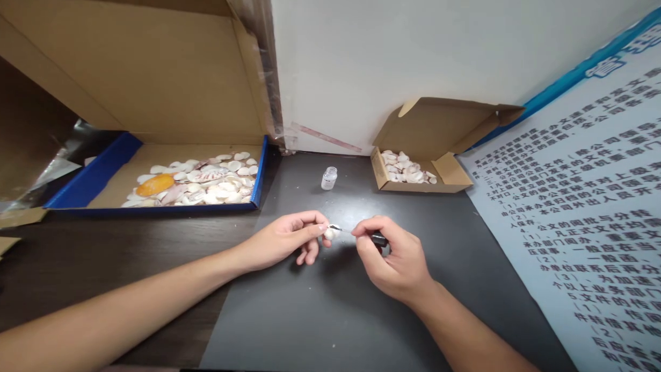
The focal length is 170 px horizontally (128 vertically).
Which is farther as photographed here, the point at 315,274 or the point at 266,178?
the point at 266,178

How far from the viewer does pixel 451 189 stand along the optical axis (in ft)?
1.179

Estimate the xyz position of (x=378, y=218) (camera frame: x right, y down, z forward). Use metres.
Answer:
(0.049, 0.043, 0.174)

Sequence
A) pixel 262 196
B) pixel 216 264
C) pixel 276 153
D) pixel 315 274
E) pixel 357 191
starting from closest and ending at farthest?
1. pixel 216 264
2. pixel 315 274
3. pixel 262 196
4. pixel 357 191
5. pixel 276 153

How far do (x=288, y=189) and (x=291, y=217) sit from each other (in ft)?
0.377

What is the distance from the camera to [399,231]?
0.551ft

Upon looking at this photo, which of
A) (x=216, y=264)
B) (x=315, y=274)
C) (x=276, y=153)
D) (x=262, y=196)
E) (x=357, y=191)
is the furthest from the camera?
(x=276, y=153)

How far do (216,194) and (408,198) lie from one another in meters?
0.341

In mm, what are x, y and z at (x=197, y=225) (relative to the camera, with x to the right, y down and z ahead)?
(-205, 80, 258)

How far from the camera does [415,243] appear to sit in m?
0.170

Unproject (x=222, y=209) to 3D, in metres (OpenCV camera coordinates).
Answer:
(-0.181, 0.052, 0.280)

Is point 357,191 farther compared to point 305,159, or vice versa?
point 305,159

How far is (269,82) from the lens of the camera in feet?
0.792

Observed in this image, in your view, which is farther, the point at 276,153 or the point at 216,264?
the point at 276,153

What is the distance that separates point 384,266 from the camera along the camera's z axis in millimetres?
165

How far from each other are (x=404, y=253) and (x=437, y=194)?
0.251 meters

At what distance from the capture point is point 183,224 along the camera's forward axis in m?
0.256

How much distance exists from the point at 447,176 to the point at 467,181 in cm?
4.5

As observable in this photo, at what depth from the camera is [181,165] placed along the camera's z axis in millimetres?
310

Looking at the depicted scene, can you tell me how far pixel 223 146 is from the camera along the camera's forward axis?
36.4 centimetres

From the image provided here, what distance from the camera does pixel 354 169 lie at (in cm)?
37.3

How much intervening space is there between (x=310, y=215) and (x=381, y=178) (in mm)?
181

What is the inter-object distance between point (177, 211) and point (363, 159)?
373 mm
